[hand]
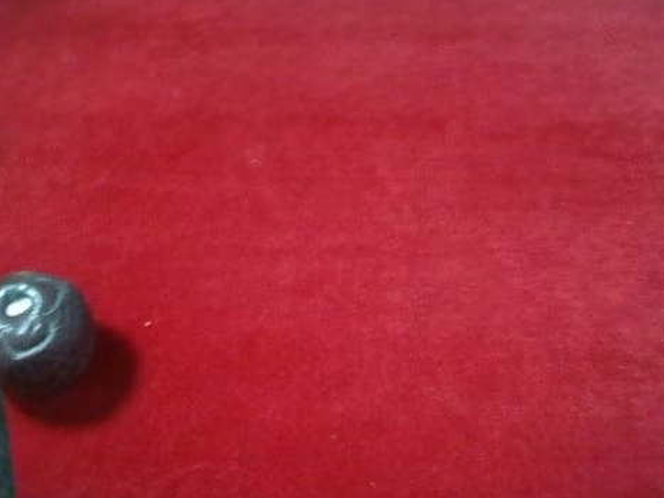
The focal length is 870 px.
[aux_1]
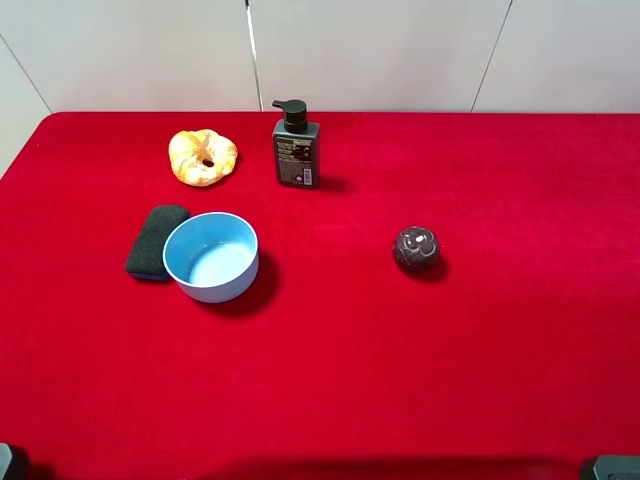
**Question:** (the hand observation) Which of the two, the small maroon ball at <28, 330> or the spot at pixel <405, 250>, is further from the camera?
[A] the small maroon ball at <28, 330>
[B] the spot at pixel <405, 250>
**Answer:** B

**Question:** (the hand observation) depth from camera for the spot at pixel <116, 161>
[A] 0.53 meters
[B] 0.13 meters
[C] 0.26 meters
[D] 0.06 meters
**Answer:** A

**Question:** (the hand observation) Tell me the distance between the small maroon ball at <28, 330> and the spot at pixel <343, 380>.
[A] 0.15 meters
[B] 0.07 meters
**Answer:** A

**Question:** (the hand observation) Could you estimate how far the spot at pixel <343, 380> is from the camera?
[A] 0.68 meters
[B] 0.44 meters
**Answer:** B

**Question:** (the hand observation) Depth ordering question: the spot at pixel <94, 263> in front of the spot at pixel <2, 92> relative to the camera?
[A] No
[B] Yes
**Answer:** B

